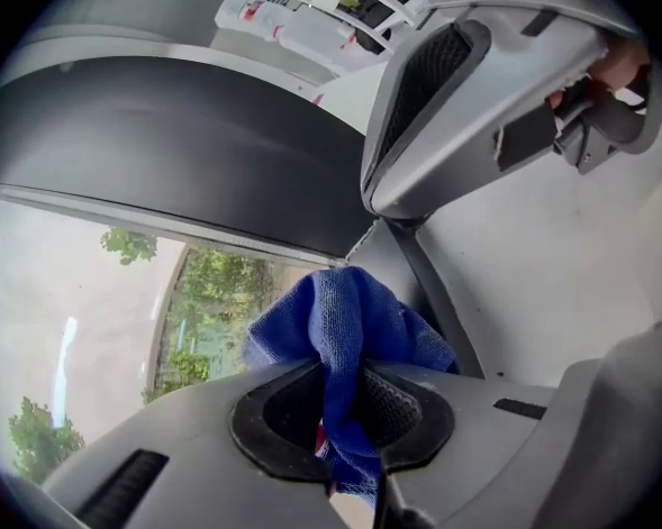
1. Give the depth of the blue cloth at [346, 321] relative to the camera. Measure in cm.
8.5
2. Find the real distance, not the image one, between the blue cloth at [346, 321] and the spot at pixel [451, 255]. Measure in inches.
4.5
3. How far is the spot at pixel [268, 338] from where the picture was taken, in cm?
9.0
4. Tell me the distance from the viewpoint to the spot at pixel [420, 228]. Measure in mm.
158
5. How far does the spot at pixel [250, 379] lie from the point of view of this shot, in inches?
2.3
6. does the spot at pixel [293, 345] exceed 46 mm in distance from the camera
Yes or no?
Yes.
